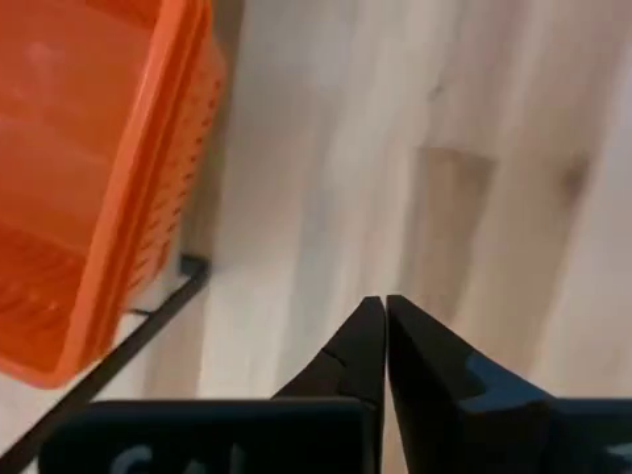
the point at (414, 177) depth estimate (cm) = 21.1
the point at (132, 78) depth estimate (cm) = 20.4
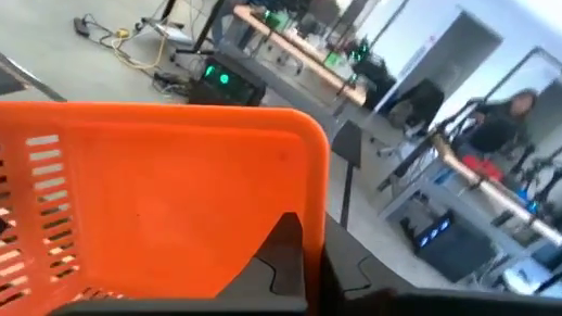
the point at (516, 83) depth estimate (cm) = 396.4
the point at (500, 46) depth estimate (cm) = 436.2
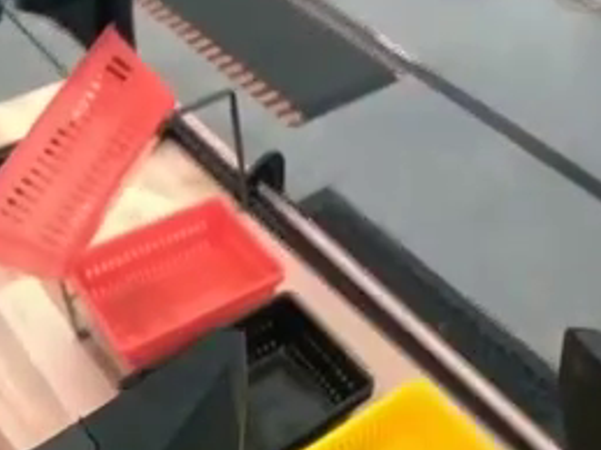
the point at (474, 105) depth estimate (cm) = 260.1
the point at (488, 19) depth estimate (cm) = 305.1
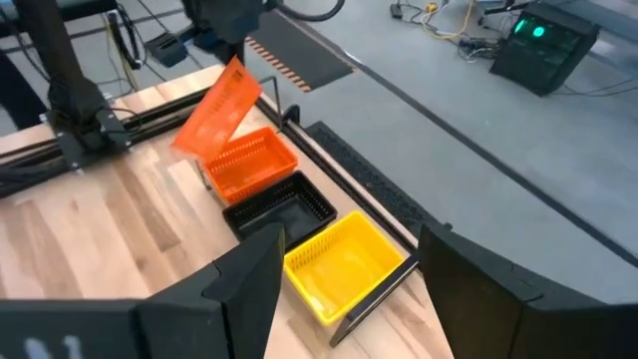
the point at (478, 194) depth estimate (cm) = 186.8
the point at (203, 246) depth estimate (cm) = 60.1
